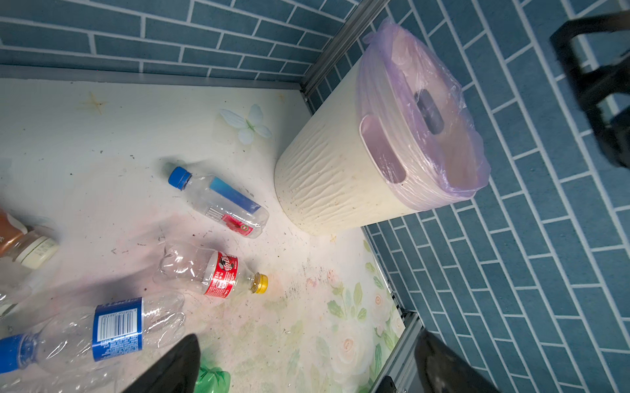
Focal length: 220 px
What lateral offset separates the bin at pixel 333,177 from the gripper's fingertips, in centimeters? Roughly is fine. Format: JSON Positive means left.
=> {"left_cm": -5}
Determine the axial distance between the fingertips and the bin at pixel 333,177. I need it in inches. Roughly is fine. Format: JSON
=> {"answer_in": 11}
